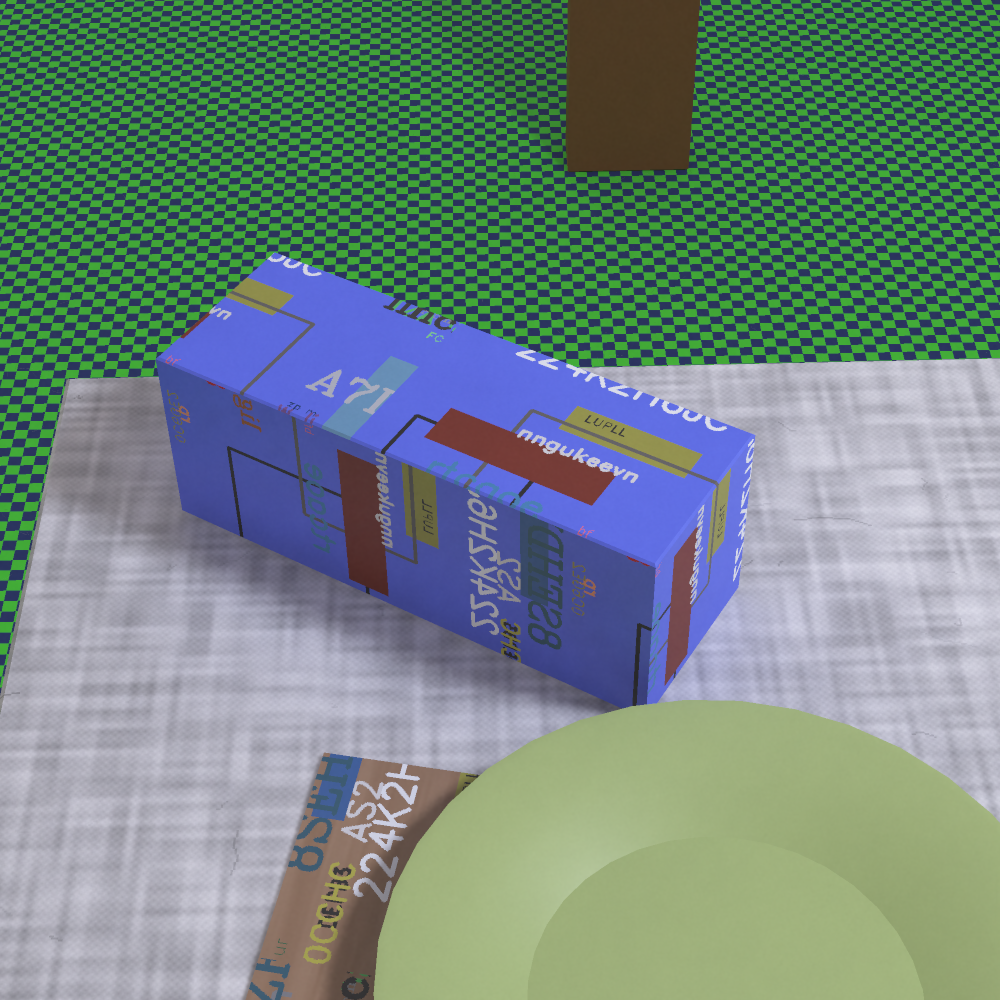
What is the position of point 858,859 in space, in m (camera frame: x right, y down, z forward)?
(0.106, 0.107, 0.575)

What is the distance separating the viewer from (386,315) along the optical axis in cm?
65.8

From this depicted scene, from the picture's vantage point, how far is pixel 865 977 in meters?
0.550

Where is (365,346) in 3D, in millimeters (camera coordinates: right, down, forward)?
(-45, -51, 647)

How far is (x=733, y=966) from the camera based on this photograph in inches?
21.78

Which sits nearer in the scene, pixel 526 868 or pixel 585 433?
pixel 526 868

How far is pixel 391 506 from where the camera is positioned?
0.626 m

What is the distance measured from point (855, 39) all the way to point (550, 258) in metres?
0.641

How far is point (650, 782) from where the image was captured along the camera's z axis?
0.591m

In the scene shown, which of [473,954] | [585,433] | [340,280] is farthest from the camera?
[340,280]

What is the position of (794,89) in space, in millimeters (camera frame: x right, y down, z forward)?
(388, -541, 2554)

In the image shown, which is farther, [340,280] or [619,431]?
[340,280]

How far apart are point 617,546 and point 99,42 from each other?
7.380 feet

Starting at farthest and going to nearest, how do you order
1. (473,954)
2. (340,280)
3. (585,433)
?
(340,280) > (585,433) > (473,954)

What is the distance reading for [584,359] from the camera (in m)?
2.169

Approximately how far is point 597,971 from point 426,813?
0.077 metres

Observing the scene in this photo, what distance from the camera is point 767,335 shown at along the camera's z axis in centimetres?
219.5

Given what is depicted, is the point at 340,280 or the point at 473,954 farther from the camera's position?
the point at 340,280

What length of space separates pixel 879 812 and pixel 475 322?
1.669m

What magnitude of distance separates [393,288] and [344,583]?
5.313 ft

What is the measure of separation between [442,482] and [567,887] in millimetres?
129

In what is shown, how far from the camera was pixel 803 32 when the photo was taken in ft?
8.709

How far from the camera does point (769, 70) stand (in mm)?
2587
